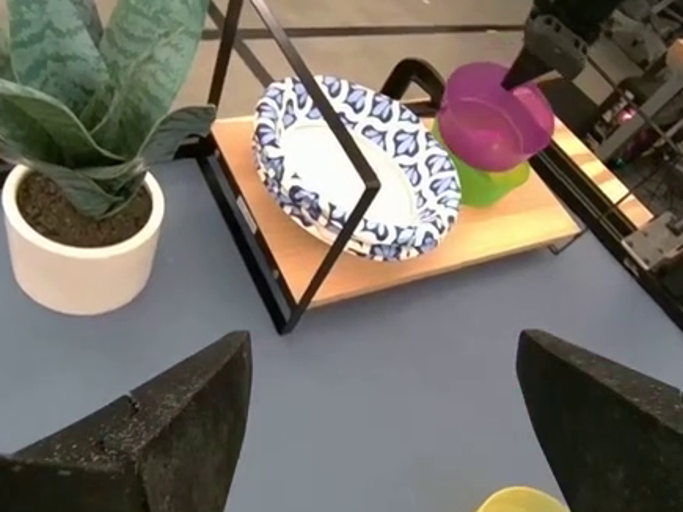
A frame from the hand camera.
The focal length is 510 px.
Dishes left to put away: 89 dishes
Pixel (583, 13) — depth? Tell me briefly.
441 mm from the camera.
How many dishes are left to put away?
89 dishes
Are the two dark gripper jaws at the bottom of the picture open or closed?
They are open.
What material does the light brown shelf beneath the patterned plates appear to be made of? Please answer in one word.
Wood
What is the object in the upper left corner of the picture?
It is a leafy green plant in a white pot.
